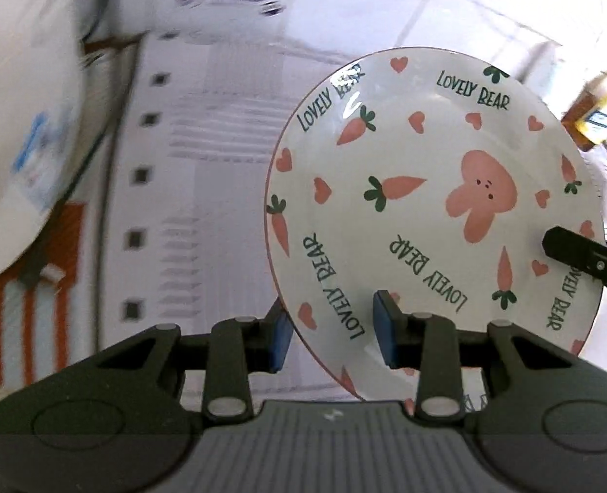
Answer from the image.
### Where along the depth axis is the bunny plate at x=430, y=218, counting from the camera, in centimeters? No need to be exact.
17 centimeters

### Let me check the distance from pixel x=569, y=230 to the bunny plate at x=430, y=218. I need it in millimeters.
81 millimeters

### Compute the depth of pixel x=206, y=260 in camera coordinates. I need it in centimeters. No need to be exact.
26 centimeters

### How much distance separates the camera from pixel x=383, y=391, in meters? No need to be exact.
0.13 meters

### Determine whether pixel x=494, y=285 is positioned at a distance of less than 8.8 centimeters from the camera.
no

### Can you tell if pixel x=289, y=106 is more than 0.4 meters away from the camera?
no

